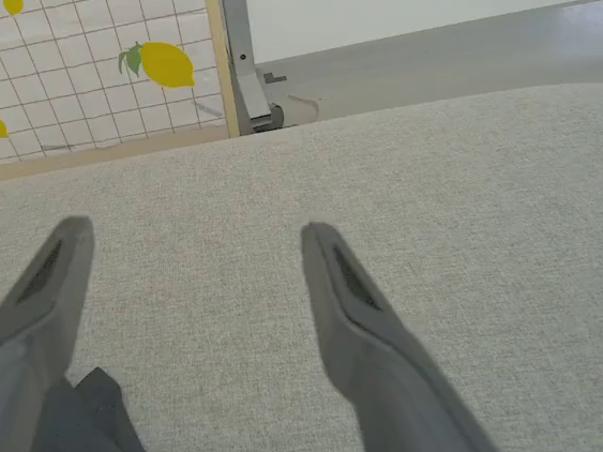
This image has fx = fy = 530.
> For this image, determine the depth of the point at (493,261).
About 0.301 m from the camera.
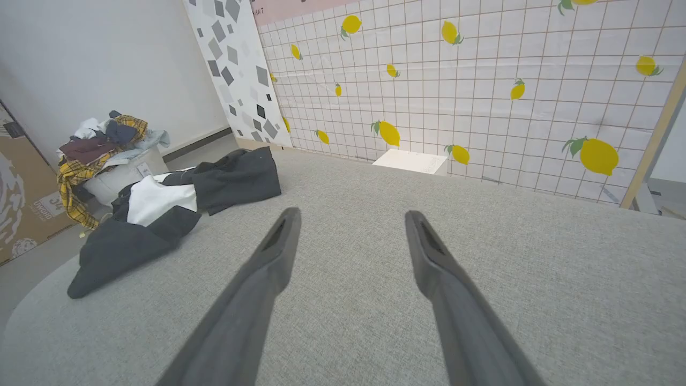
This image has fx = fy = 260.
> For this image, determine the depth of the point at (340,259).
About 0.264 m from the camera.
